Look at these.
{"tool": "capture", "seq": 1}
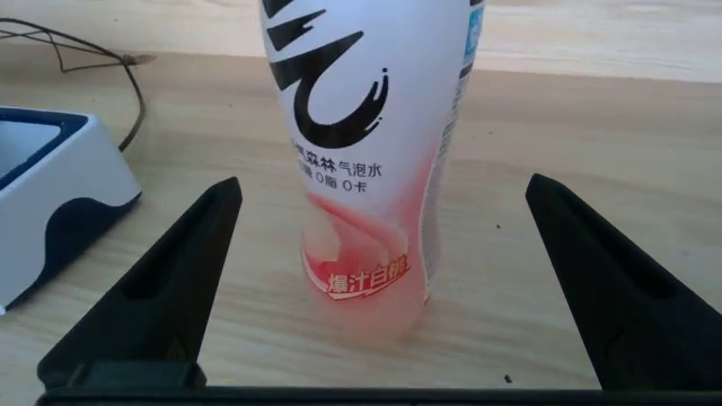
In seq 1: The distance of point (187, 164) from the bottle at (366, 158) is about 26.3 cm.
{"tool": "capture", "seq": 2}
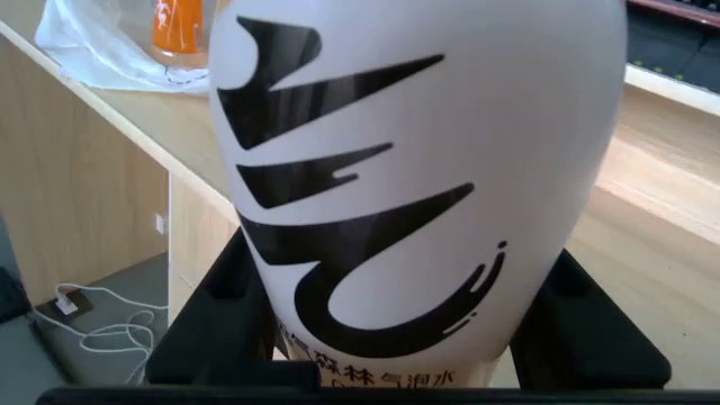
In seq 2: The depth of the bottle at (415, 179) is 5.4 cm.
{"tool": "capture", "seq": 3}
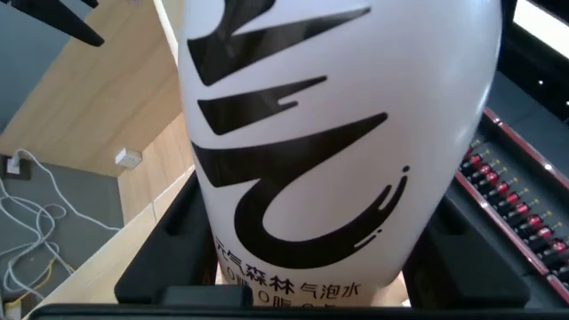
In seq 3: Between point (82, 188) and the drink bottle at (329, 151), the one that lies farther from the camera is point (82, 188).
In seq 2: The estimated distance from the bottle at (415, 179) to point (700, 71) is 212.1 cm.
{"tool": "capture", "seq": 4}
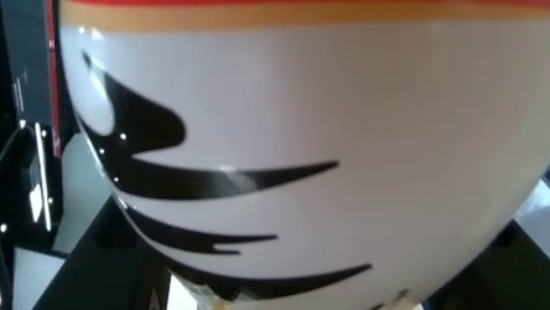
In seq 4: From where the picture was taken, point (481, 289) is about 7.4 cm away.
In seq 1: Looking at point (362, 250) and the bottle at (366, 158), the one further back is point (362, 250).
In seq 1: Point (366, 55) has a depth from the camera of 8.7 cm.
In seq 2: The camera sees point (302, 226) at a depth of 6.2 cm.
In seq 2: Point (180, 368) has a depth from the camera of 6.6 cm.
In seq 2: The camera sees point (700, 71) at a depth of 152.7 cm.
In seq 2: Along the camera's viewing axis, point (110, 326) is 115.7 cm out.
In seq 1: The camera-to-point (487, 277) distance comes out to 21.8 cm.
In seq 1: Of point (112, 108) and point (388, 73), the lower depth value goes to point (388, 73).
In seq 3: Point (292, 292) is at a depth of 7.7 cm.
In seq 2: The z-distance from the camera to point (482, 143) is 5.3 cm.
